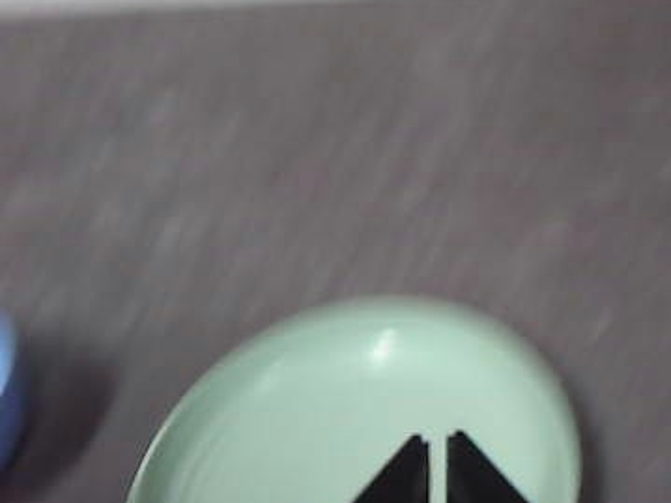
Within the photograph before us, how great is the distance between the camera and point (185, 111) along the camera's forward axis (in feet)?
2.279

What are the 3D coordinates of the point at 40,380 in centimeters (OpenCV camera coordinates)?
(-16.7, 7.4, 50.7)

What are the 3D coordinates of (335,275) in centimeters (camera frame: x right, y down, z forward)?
(0.0, 1.5, 50.7)

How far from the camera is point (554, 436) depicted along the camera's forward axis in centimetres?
36.4

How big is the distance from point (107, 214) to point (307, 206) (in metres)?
0.149

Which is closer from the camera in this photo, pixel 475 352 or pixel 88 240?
pixel 475 352

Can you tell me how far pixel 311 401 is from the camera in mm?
435

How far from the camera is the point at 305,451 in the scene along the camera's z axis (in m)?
0.414

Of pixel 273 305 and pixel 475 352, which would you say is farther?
pixel 273 305

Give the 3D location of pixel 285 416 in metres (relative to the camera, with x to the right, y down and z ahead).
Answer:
(-0.025, 0.083, 0.431)

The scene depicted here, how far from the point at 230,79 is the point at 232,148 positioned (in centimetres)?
10.6

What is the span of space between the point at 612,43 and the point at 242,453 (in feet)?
1.335

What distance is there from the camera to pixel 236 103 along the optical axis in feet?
2.249

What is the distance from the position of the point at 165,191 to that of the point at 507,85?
258 mm

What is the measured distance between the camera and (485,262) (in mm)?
482

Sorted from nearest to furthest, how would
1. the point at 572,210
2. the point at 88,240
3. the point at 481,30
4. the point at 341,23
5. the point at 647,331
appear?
the point at 647,331
the point at 572,210
the point at 88,240
the point at 481,30
the point at 341,23

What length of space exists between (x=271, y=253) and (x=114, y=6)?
473 mm

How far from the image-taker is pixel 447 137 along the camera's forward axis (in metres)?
0.581

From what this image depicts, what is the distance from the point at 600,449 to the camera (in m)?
0.374

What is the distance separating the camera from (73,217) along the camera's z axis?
620 mm

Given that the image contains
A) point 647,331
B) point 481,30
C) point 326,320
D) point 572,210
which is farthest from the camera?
point 481,30

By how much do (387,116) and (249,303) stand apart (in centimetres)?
19.1

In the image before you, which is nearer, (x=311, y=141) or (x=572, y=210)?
(x=572, y=210)
